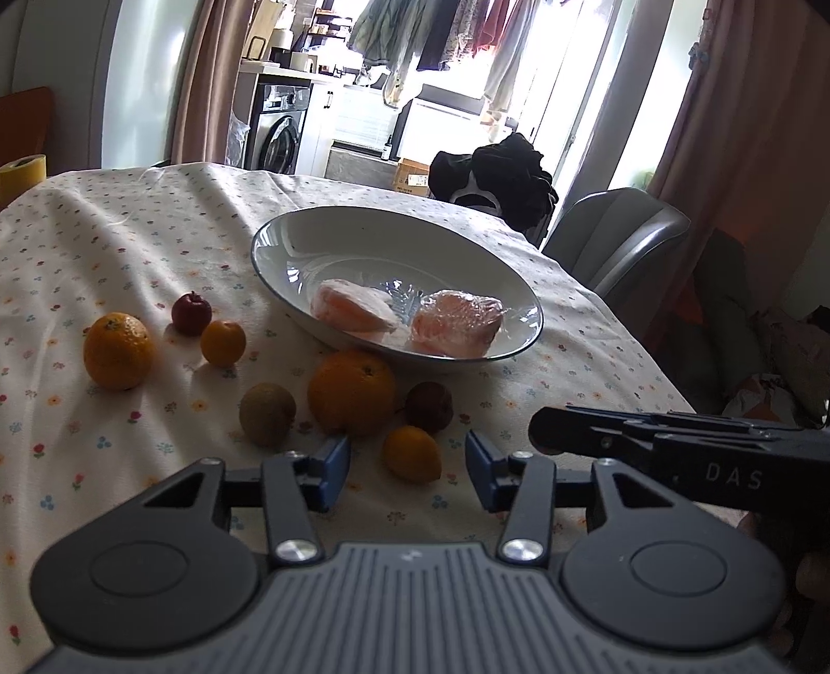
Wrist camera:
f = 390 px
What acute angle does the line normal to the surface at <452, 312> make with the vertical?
about 38°
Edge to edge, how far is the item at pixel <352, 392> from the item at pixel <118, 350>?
about 0.081m
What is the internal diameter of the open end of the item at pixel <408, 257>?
about 0.194m
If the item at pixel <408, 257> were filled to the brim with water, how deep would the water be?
about 0.033m
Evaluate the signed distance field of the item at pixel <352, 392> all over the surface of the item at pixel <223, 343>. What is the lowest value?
about 0.047m
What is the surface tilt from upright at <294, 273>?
about 61°
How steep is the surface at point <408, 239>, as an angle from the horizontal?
about 38°
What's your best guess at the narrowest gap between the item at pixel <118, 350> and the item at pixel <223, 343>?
about 0.028m
